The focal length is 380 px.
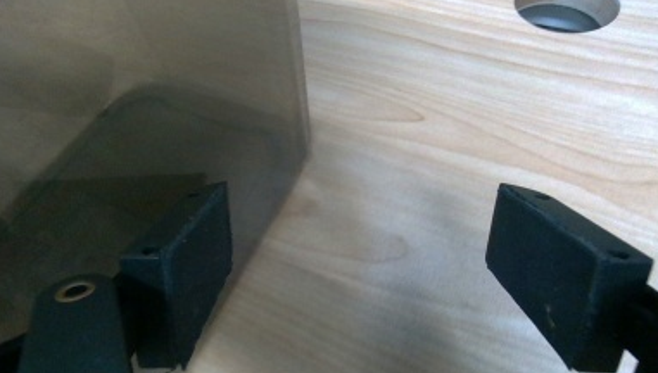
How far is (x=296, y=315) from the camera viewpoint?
133 mm

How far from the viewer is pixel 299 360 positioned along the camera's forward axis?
0.125 m

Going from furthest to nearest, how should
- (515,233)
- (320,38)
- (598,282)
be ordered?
(320,38)
(515,233)
(598,282)

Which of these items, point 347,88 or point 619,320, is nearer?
point 619,320

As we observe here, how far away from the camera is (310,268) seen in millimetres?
142

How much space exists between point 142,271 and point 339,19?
0.636ft

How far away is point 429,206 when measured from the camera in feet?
0.489

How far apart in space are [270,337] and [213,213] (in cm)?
6.4

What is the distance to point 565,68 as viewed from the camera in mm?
178

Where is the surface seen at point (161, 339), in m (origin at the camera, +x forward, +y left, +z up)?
(0.068, 0.031, -0.028)

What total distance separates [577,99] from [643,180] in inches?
1.75

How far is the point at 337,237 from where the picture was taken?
0.482ft

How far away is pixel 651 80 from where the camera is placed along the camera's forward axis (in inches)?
6.59

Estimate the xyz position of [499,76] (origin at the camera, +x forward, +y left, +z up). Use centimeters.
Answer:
(18.0, -8.1, 5.2)

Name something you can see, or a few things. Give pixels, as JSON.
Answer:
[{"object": "box wall", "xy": [130, 87]}]

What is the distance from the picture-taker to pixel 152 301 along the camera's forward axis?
0.067 metres

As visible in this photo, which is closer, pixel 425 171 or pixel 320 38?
pixel 425 171
